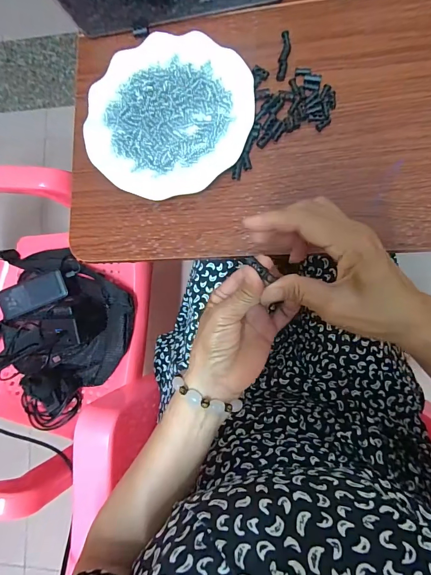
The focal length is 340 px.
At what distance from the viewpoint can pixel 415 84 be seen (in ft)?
1.164

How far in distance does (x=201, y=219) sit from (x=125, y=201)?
9.2cm

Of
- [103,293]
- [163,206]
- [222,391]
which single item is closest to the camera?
[222,391]

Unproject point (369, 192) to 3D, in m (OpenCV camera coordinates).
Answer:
(0.162, -0.099, 0.359)

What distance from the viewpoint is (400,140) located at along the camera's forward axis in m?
0.355

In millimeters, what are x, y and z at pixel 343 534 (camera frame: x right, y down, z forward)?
(78, 150, 208)

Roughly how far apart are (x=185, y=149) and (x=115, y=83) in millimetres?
110

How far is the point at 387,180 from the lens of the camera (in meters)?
0.356

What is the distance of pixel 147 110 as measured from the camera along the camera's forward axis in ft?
1.259

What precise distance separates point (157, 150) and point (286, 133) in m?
0.143

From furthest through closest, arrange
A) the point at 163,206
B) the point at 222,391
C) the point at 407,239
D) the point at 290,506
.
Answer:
the point at 163,206 > the point at 407,239 > the point at 222,391 > the point at 290,506

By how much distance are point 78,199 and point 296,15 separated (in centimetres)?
32.4

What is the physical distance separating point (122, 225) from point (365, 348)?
1.089ft

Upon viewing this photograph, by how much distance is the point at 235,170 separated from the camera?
37.2 cm

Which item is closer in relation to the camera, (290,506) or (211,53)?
(290,506)

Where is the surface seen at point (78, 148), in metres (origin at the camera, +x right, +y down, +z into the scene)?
(-0.158, -0.159, 0.394)

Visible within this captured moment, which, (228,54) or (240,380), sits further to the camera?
(228,54)

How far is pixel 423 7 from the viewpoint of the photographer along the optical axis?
364 millimetres

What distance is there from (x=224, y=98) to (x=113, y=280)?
37.4cm

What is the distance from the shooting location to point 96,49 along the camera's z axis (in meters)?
0.428

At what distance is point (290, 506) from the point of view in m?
0.227

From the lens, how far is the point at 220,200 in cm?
38.2

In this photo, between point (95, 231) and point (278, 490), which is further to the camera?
point (95, 231)
